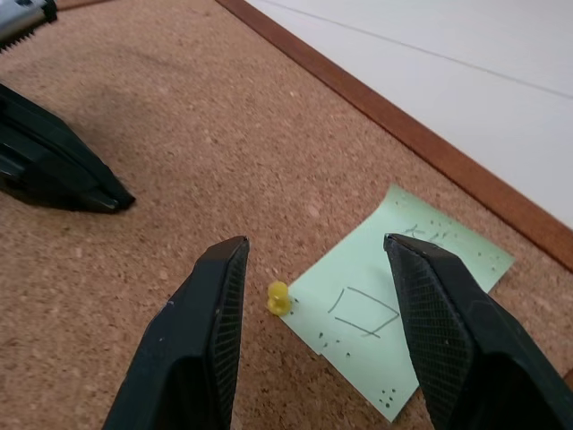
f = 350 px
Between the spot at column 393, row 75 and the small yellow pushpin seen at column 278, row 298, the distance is 180mm.
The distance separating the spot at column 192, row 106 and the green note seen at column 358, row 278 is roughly 131mm.
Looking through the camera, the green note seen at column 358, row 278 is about 128mm away.
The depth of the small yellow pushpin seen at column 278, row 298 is 113mm.
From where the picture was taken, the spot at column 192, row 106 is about 194mm away.
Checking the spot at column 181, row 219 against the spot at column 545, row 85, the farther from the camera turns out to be the spot at column 545, row 85.
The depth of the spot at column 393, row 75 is 227mm.
